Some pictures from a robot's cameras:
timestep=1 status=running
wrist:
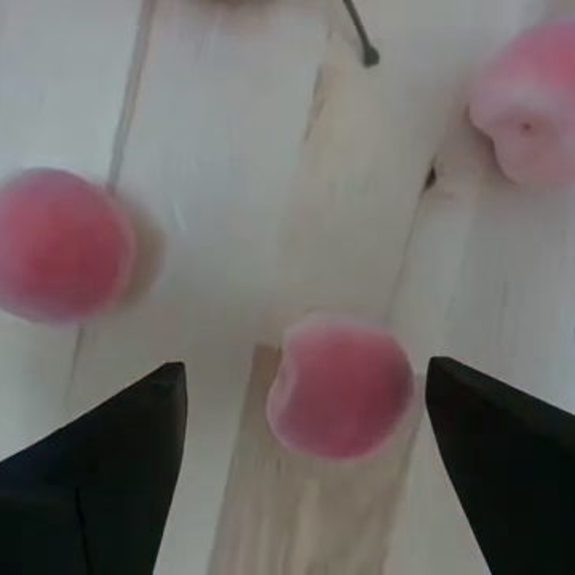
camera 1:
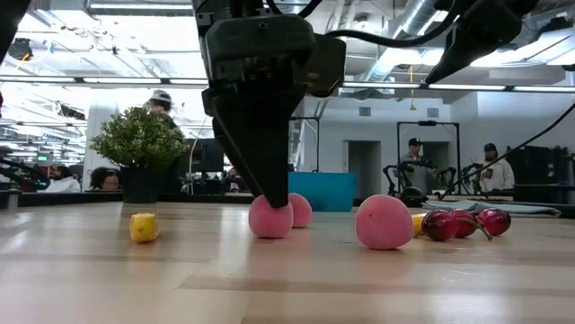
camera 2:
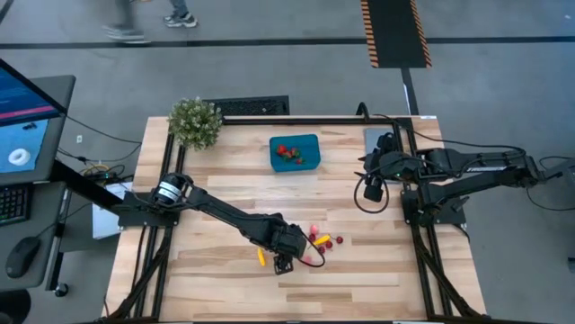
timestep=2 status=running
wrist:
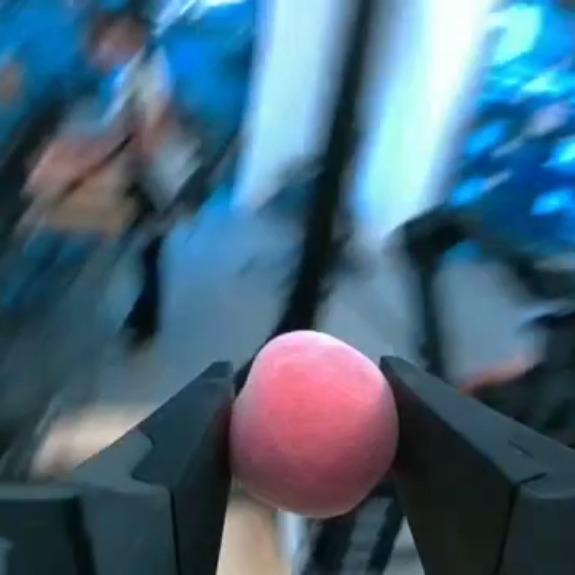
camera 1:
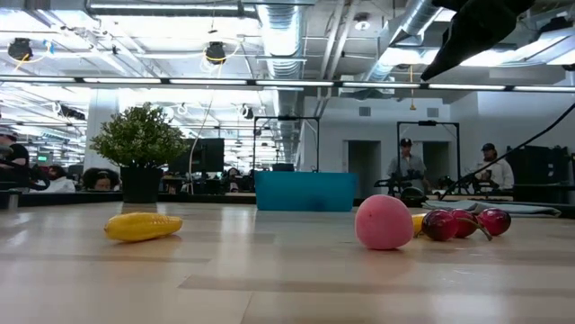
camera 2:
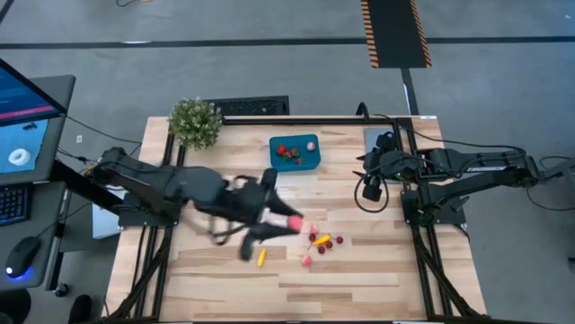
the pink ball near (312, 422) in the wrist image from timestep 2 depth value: 0.089 metres
